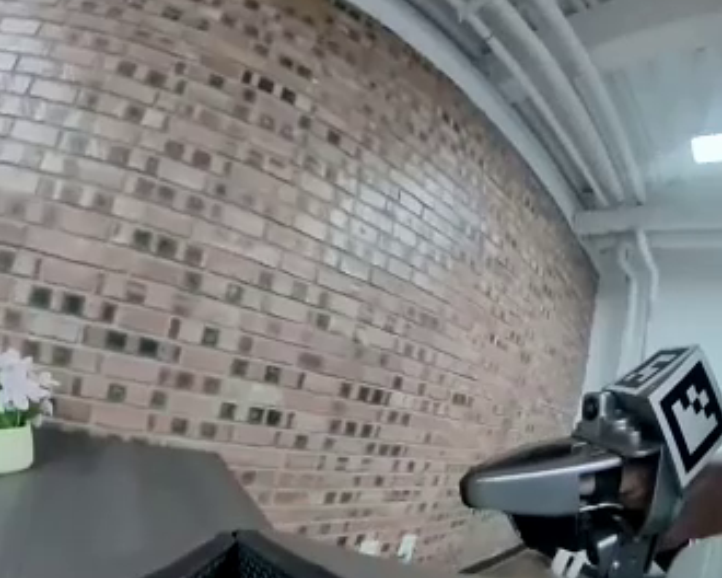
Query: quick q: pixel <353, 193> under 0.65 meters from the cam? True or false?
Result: false
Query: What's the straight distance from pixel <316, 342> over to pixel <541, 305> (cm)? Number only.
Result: 158
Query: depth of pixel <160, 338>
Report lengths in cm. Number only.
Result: 65
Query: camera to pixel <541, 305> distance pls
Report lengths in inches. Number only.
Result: 78
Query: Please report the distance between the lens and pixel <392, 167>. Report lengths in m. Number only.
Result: 1.18
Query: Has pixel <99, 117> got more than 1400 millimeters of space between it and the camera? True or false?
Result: false
